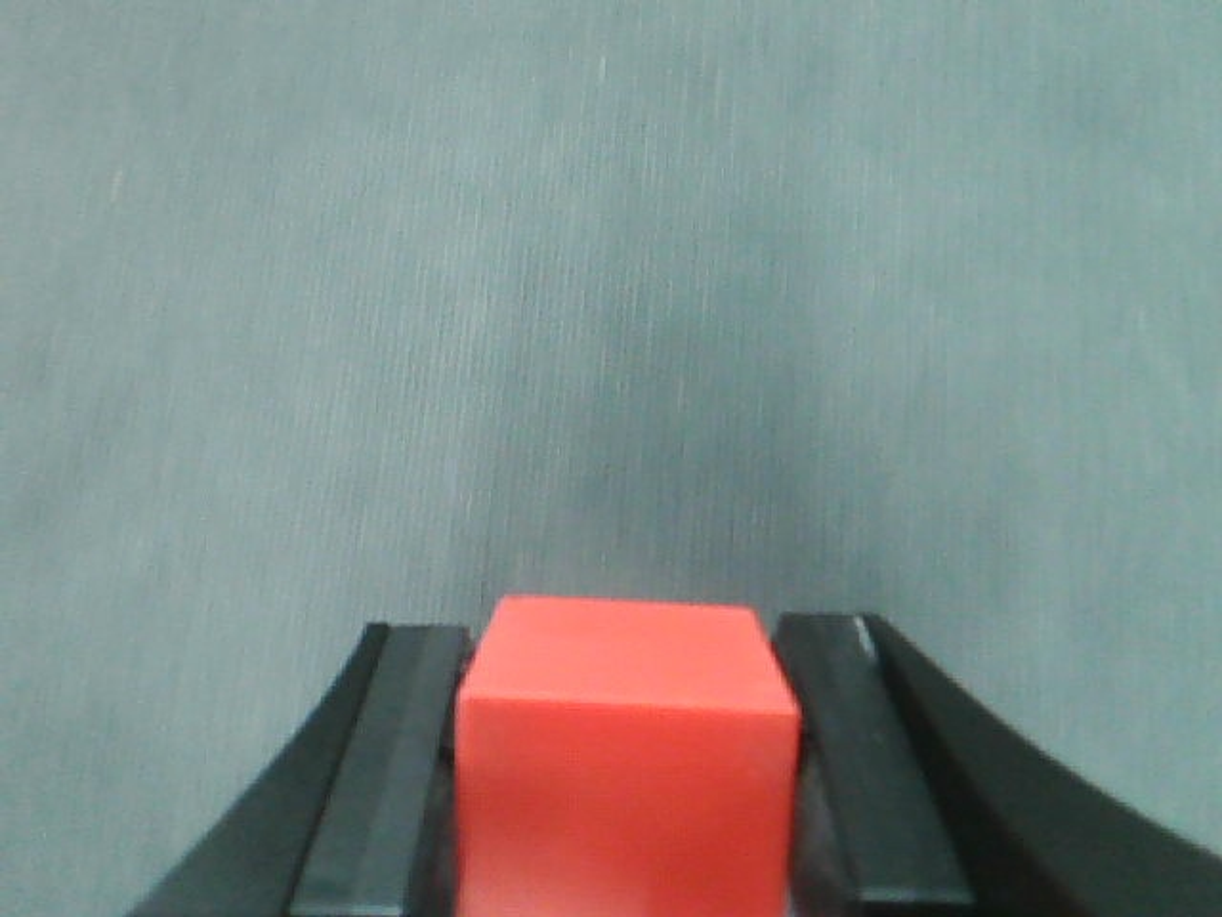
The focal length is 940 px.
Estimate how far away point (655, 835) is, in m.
0.094
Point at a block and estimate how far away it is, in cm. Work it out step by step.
Pixel: (625, 744)
Opposite edges: (457, 756), (797, 756)
Size in pixels = 797 - 457 = 340 px
Real size ~ 3.3 cm
Distance = focal length * real size / size in pixels = 940 * 3.3 / 340 = 9.1 cm
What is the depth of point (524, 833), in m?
0.094
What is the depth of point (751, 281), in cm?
26.6
